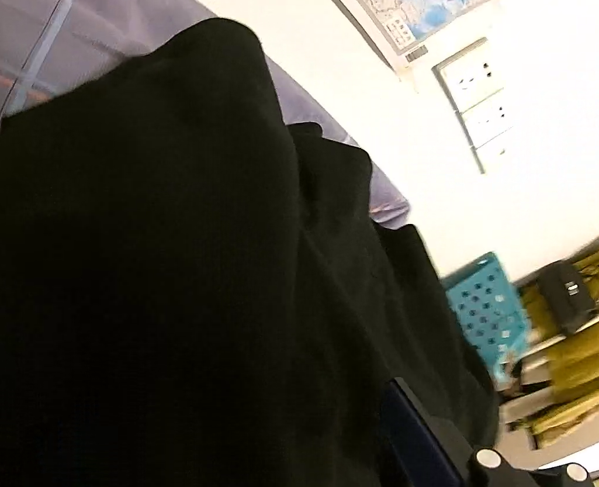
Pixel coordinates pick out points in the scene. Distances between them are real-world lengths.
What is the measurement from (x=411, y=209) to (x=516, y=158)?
0.24 meters

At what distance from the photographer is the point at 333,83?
1.376ft

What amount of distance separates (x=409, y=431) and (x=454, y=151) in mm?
572

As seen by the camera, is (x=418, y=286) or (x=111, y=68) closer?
(x=111, y=68)

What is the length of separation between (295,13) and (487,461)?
399 millimetres

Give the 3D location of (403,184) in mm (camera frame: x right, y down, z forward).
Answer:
(182, -104, 607)

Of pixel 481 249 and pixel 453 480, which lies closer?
pixel 453 480

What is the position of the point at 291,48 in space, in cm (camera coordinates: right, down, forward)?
(-0.1, -21.9, 36.6)

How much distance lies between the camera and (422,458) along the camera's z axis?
0.08 meters

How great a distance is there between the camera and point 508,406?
0.98 meters

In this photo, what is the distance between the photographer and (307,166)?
0.710ft

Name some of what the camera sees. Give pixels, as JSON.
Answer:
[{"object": "large black garment", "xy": [146, 281]}]

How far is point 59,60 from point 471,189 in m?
0.68

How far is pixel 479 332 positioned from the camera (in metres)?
0.81

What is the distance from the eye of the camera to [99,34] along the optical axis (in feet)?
0.67

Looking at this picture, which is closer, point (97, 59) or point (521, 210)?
point (97, 59)

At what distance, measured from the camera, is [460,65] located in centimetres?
42.0

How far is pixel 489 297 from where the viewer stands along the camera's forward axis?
0.82 meters
